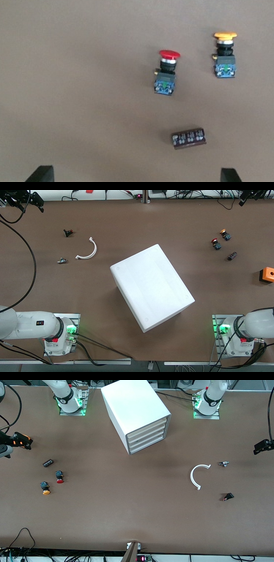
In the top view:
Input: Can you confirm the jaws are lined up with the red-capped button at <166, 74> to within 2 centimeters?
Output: No.
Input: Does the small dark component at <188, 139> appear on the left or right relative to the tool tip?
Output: Right.
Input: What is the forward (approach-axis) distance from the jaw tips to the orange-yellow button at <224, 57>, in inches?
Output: About 13.4 inches.
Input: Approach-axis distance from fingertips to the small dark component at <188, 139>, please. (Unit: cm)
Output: About 35.8 centimeters.
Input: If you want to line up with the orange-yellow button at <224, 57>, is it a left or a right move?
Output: Right.
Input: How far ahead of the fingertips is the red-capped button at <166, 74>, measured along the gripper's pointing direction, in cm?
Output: About 34.8 centimeters.
